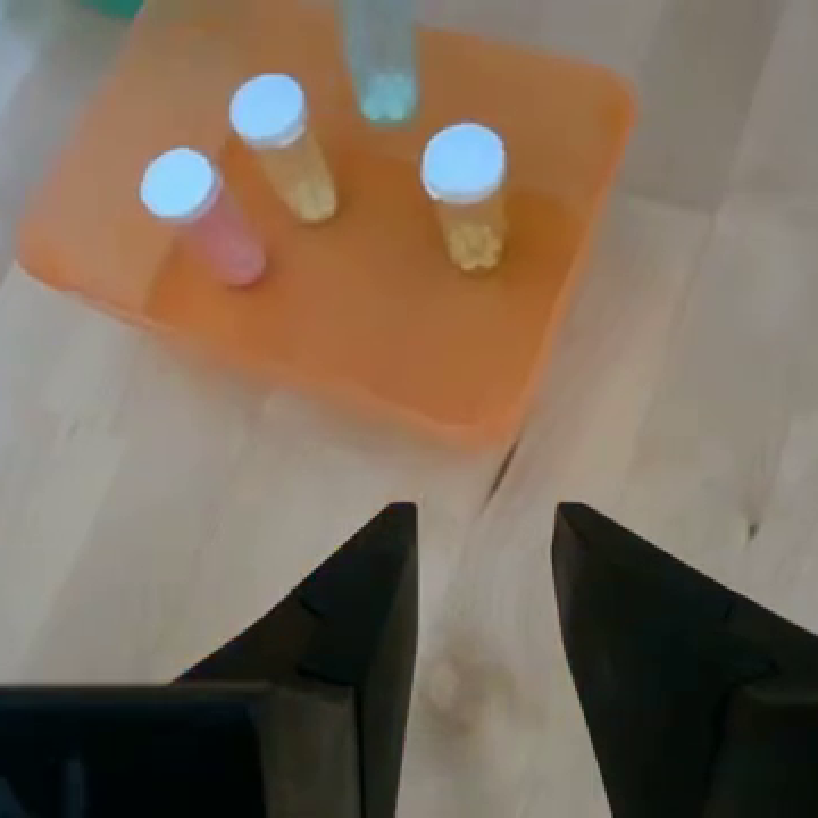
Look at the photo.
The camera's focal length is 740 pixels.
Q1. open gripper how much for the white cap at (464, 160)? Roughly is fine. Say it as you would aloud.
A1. Twenty-seven millimetres.

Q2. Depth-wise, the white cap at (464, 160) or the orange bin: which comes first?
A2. The white cap.

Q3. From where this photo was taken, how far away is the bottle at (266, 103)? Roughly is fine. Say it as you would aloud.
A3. Two hundred fifty-five millimetres.

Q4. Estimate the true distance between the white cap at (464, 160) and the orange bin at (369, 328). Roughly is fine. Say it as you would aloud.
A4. Eighty-five millimetres.

